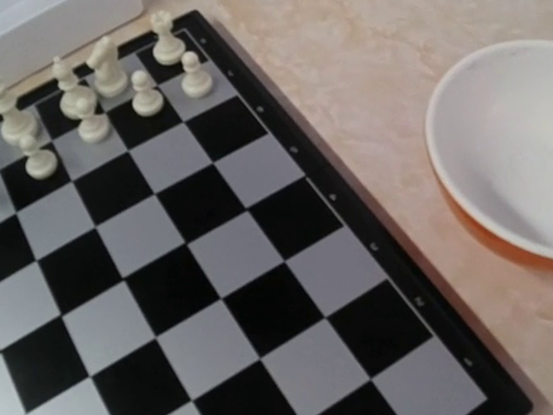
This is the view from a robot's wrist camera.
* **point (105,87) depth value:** 0.32 m
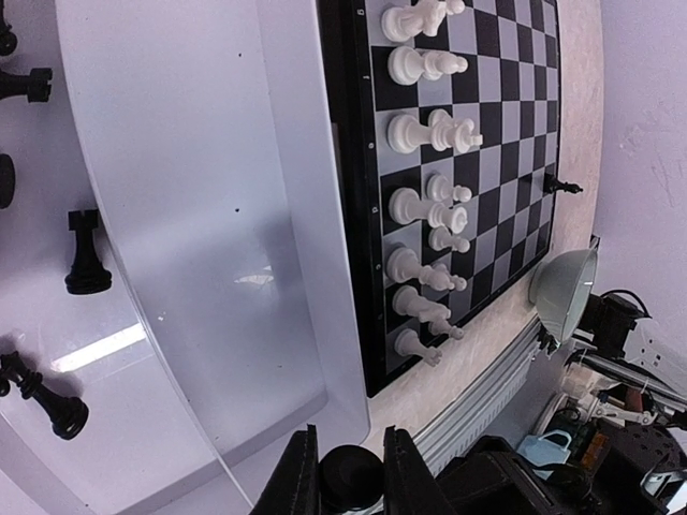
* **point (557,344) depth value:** 0.61 m
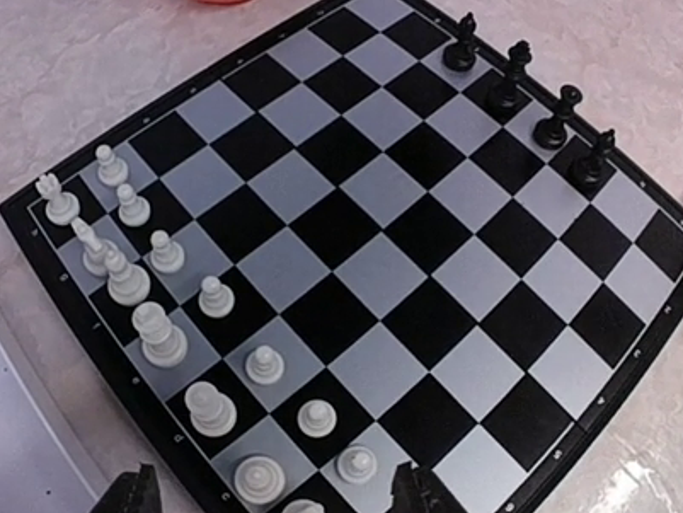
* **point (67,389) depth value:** 0.26 m
